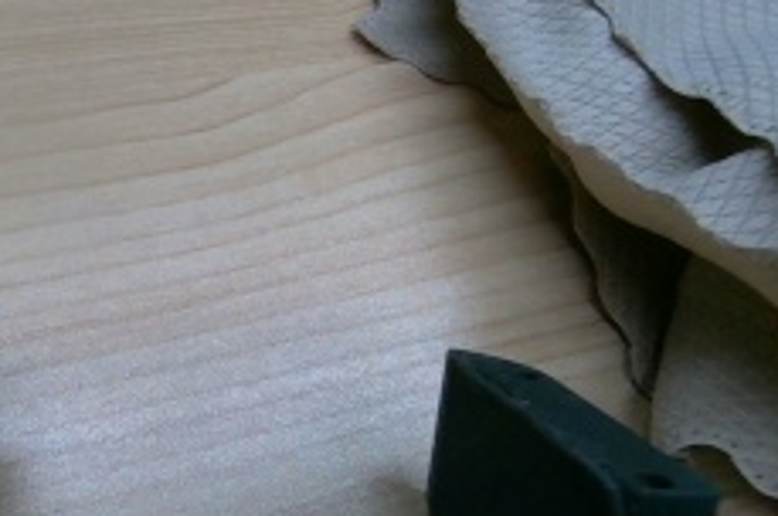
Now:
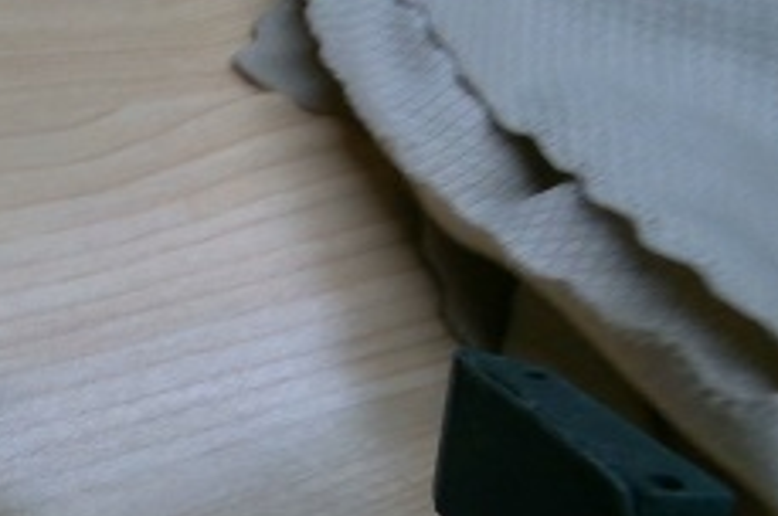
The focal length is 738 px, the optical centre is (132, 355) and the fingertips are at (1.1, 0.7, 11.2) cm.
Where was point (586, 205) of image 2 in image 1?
[777, 172]
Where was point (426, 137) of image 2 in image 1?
[576, 103]
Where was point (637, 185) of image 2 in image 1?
out of view
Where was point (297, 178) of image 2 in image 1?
[427, 150]
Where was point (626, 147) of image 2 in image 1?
out of view
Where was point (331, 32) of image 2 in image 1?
out of view
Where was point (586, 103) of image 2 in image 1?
[771, 62]
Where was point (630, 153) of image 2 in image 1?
out of view
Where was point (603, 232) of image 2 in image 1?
out of view
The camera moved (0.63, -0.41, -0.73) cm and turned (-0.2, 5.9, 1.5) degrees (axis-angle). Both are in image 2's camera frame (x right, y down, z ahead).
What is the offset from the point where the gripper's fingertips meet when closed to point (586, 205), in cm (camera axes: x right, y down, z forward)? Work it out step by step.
Match in image 1: (777, 172)
Lens distortion: small
Corrected for the turn = (777, 172) rotated by (0.2, -5.9, -1.5) degrees = (650, 169)
Disparity in x = 650 - 586 = 64 px
Pixels from centre = 650 - 132 = 518 px
Depth = (focal length * move right - pixels from centre * move ahead) / disparity = (738 * 0.63 - 518 * (-0.73)) / 64 = (464.94 - (-378.14)) / 64 = 843.08 / 64 = 13.2 cm
Right of the camera = (x - centre x) * depth / focal length = (586 - 132) * 13.2 / 738 = 8.1 cm
Down from the camera = (y - centre y) * depth / focal length = (205 - 355) * 13.2 / 738 = -2.7 cm
From the fingertips = (right, down, depth) - fingertips = (8.1, -2.7, 13.2) - (1.1, 0.7, 11.2) = (7.0, -3.4, 2.0) cm
Between the fingers? no
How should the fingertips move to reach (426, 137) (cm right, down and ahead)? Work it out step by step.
Match in image 1: (576, 103)
Lens distortion: small
Corrected for the turn = (576, 103) rotated by (0.2, -5.9, -1.5) degrees = (472, 104)
Disparity in x = 472 - 426 = 46 px
Pixels from centre = 472 - 132 = 340 px
Depth = (focal length * move right - pixels from centre * move ahead) / disparity = (738 * 0.63 - 340 * (-0.73)) / 46 = (464.94 - (-248.2)) / 46 = 713.14 / 46 = 15.5 cm
Right of the camera = (x - centre x) * depth / focal length = (426 - 132) * 15.5 / 738 = 6.2 cm
Down from the camera = (y - centre y) * depth / focal length = (137 - 355) * 15.5 / 738 = -4.6 cm
From the fingertips = (right, down, depth) - fingertips = (6.2, -4.6, 15.5) - (1.1, 0.7, 11.2) = (5.1, -5.3, 4.3) cm
Between the fingers? no
